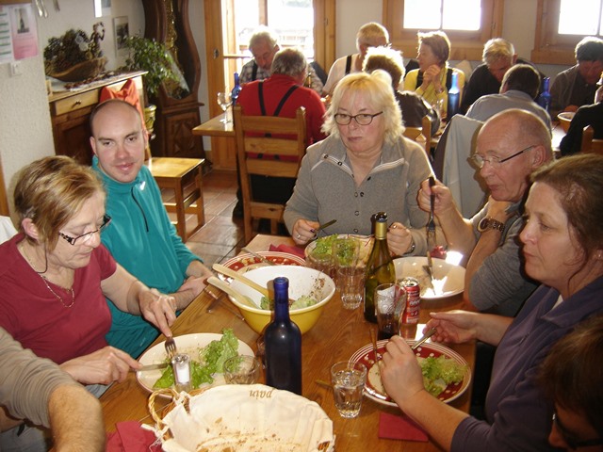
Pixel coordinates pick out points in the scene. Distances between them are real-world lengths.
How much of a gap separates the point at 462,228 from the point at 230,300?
936 millimetres

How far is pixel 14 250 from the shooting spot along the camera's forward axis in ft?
5.75

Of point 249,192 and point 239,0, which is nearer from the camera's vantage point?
point 249,192

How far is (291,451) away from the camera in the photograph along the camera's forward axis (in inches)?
50.9

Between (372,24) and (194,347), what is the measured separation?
407 cm

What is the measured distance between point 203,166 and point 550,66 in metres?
3.34

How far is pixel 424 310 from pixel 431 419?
57cm

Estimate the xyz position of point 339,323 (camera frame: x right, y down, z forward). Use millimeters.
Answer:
(111, 285, 1869)

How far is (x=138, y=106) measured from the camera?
4.86m

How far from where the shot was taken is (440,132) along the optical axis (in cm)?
418

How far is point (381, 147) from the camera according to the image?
2.53m

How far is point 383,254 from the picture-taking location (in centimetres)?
193

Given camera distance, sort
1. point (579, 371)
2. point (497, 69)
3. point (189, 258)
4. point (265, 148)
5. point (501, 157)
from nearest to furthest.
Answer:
point (579, 371) < point (501, 157) < point (189, 258) < point (265, 148) < point (497, 69)

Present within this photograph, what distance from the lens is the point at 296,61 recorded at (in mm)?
4059

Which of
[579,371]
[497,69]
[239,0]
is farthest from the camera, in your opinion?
[239,0]

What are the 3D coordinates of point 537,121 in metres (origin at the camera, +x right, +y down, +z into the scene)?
(0.79, -0.35, 2.13)

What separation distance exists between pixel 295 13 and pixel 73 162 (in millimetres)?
4740

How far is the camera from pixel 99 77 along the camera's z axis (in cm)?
470

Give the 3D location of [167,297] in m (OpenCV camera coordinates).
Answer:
(-0.42, 0.22, 1.99)

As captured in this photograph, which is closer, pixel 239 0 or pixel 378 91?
pixel 378 91

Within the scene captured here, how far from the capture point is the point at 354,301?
6.42 feet

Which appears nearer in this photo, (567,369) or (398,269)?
(567,369)

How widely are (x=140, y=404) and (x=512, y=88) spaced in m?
2.99
